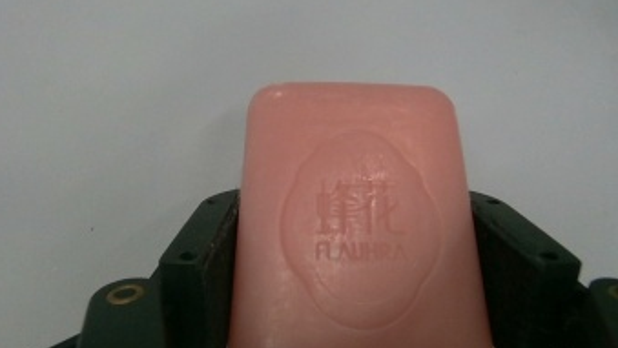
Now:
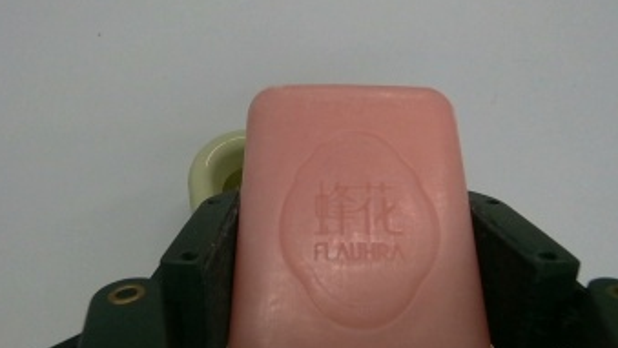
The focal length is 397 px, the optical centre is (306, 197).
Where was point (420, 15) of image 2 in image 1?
out of view
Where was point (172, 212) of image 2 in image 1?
out of view
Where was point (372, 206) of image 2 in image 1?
moved
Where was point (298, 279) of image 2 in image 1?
moved
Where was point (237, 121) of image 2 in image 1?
out of view
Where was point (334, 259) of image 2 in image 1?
moved
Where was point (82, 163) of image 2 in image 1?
out of view
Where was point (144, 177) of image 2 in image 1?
out of view
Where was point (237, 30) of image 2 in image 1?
out of view
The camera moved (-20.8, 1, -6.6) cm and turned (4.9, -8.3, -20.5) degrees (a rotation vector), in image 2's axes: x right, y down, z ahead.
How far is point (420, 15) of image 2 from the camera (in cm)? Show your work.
Same point in image 1: out of view, so can't triangulate
Estimated depth ≈ 22.8 cm
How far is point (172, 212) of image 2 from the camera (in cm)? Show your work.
Same point in image 1: out of view, so can't triangulate
Estimated depth ≈ 16.7 cm
